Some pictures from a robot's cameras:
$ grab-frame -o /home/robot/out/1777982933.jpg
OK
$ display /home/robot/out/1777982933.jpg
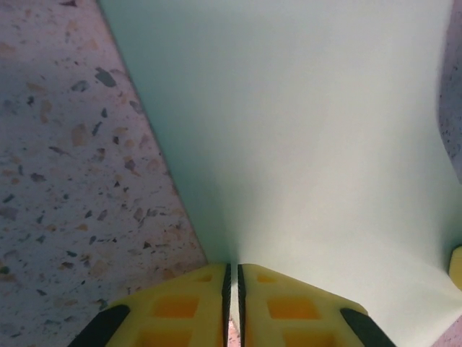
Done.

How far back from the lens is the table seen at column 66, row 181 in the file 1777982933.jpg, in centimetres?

I'd say 6.8 cm.

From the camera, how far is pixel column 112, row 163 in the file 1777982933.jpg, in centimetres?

The depth is 7.1 cm.

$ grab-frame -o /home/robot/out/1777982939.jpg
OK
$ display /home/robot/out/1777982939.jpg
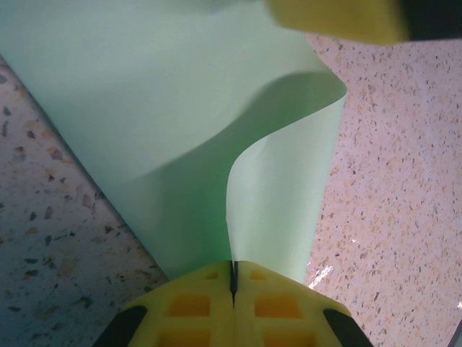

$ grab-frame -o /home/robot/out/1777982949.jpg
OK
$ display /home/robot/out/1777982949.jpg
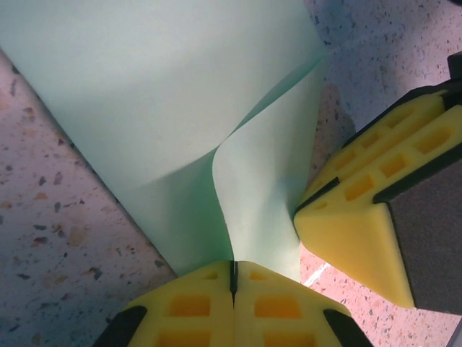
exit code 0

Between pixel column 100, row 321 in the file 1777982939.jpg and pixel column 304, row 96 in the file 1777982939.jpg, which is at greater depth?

Pixel column 304, row 96 in the file 1777982939.jpg is more distant.

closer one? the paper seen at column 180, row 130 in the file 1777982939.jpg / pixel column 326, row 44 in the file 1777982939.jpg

Looks like the paper seen at column 180, row 130 in the file 1777982939.jpg.

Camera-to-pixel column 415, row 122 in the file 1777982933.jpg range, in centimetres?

12.5 cm or so.

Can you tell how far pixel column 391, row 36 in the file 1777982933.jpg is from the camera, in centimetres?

Maybe 10.6 cm.

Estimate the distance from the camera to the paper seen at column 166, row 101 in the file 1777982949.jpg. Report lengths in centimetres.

The camera is 8.2 cm from the paper seen at column 166, row 101 in the file 1777982949.jpg.

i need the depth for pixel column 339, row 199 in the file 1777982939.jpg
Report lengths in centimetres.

Close to 13.3 cm.

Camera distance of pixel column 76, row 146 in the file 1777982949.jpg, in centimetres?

About 7.1 cm from the camera.

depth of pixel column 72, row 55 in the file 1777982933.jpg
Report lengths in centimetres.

6.2 cm, roughly.

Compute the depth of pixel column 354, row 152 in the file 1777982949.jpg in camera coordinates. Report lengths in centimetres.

Maybe 10.8 cm.

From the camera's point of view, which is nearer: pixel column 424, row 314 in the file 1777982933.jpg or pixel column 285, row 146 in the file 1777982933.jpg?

Pretty sure it's pixel column 285, row 146 in the file 1777982933.jpg.

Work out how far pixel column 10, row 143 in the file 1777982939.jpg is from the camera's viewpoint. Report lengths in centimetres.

Somewhere near 6.7 cm.

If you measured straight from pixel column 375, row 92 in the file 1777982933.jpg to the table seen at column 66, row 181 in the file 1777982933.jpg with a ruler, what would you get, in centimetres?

11.0 cm

